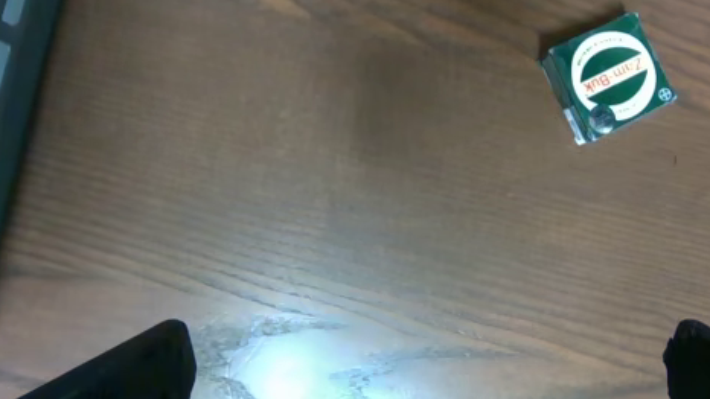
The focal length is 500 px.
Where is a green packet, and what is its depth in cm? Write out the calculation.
Position in the image: (607, 76)
Edges: (559, 100), (654, 55)
Size in pixels = √((654 − 559)² + (100 − 55)²) = 105 px
True size ≈ 6.6 cm
Depth = focal length × true size ÷ size in pixels = 500 × 6.6 ÷ 105 = 31.4 cm
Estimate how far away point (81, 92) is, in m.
0.294
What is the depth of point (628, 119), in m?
0.305
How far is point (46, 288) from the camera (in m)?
0.285
